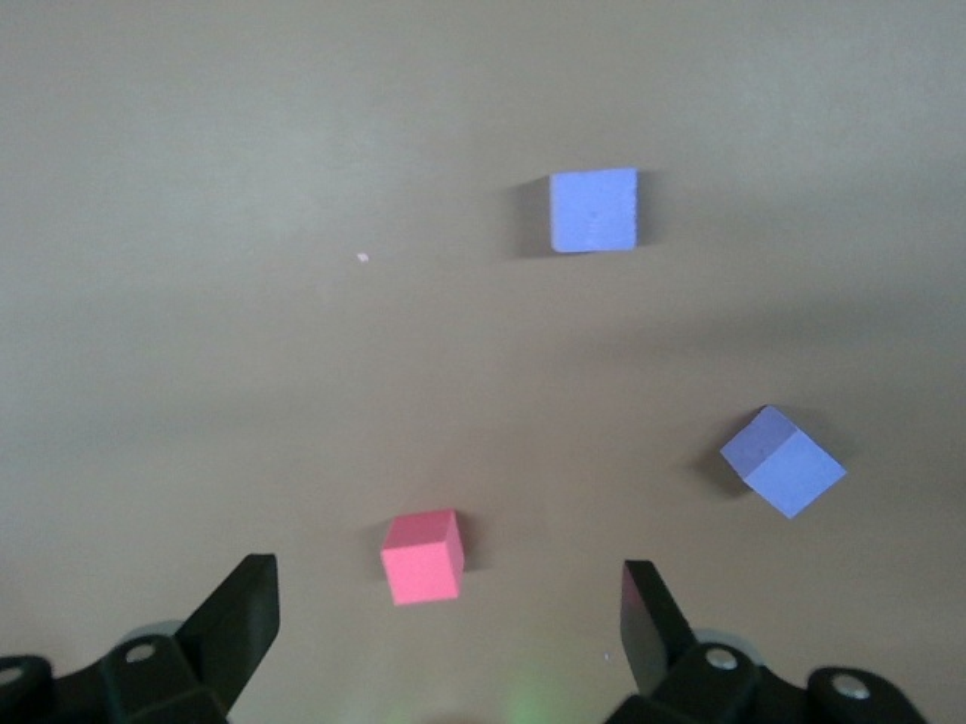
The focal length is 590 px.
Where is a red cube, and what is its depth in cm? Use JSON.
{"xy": [424, 555], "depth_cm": 51.9}
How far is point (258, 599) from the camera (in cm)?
13.8
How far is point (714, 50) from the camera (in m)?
0.450
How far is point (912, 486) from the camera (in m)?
0.547
